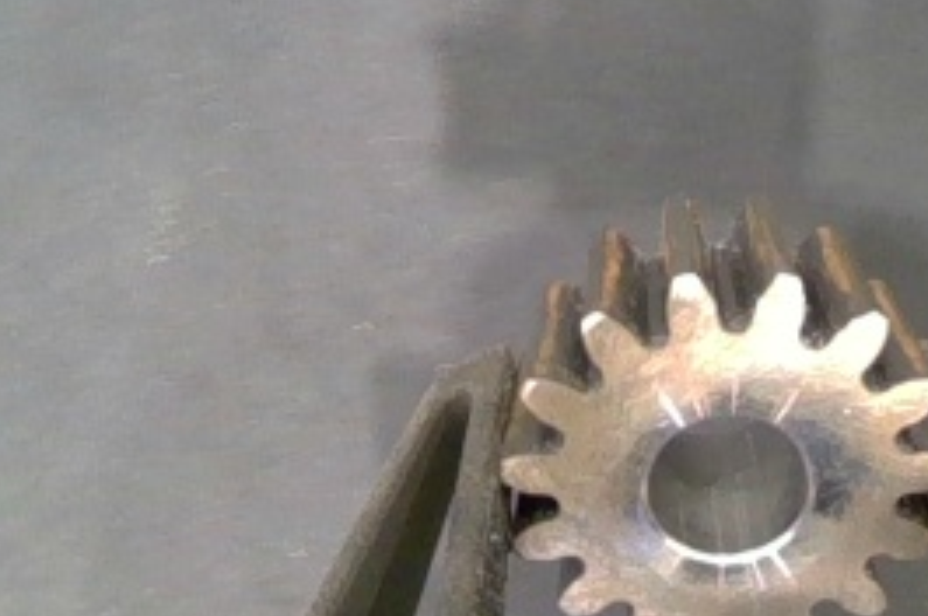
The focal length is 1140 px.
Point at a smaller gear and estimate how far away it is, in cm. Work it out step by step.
Position in the image: (719, 477)
Opposite edges: (537, 373), (900, 500)
Span in pixels = sqrt((900 - 537)^2 + (500 - 373)^2) = 385 px
Physical span ≈ 3.5 cm
Distance = focal length * physical span / span in pixels = 1140 * 3.5 / 385 = 10.4 cm
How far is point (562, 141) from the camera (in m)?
0.19
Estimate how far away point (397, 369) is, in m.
0.20
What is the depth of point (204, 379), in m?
0.20
